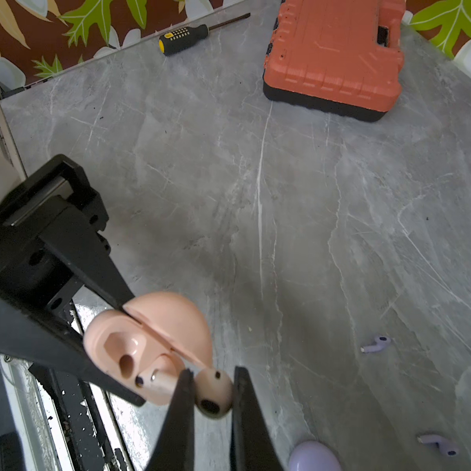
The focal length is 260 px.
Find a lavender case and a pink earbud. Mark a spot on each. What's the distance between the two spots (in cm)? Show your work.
Lavender case: at (314, 456), depth: about 24.9 cm
Pink earbud: at (214, 395), depth: about 8.9 cm
Gap in the image plane: about 17.6 cm
Depth gap = 24.9 - 8.9 = 16.0 cm
Straight-line distance = sqrt(gap in the image plane^2 + depth gap^2) = sqrt(17.6^2 + 16.0^2) = 23.8 cm
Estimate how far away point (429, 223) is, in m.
0.353
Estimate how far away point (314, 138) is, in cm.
40.3
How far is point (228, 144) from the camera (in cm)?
40.0
